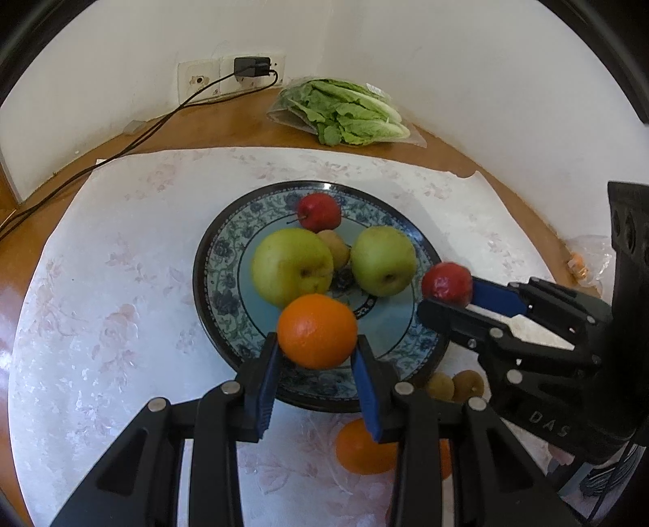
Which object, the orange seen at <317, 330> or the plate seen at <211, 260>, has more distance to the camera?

the plate

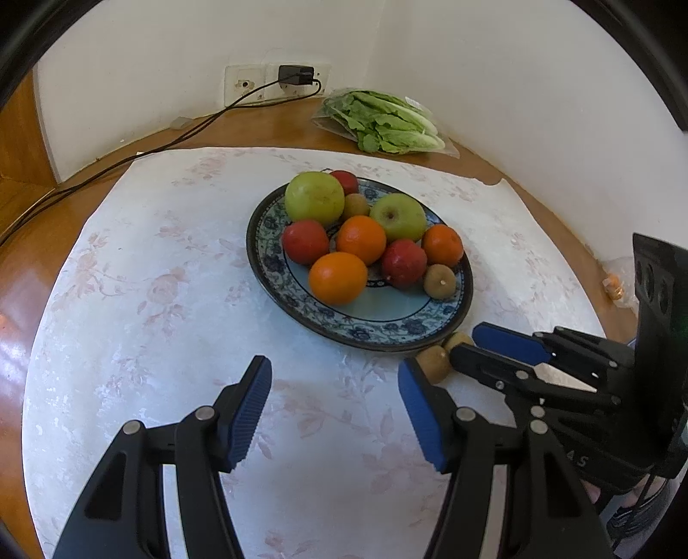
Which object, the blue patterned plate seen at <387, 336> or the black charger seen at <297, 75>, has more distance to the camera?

the black charger

